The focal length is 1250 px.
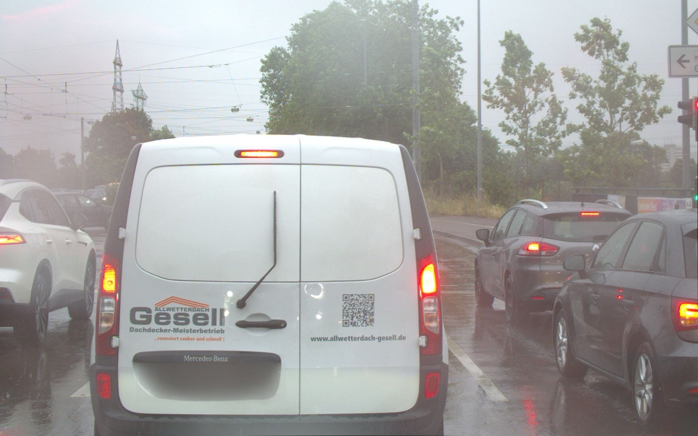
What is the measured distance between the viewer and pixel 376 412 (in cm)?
578

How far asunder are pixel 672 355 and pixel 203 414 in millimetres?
3099

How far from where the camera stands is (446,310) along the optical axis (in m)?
5.93

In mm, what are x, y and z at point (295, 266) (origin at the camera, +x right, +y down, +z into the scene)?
(-238, 245, 5764)

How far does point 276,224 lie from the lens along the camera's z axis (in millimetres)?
5797

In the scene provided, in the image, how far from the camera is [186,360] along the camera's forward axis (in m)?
5.77

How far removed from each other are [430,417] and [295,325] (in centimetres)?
76

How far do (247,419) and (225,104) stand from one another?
1456 millimetres

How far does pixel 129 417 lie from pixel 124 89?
1497mm

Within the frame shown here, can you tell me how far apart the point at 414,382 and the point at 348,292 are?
1.70ft

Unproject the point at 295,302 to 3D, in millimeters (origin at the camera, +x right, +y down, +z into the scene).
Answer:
(-238, 411, 5768)

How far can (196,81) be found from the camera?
5.78m

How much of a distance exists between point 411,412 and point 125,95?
6.57 feet

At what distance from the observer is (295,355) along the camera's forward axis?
227 inches

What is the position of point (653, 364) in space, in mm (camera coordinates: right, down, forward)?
(1889, 924, 7675)

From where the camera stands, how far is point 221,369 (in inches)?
226

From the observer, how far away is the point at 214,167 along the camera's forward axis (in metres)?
5.83

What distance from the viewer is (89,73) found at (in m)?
5.83
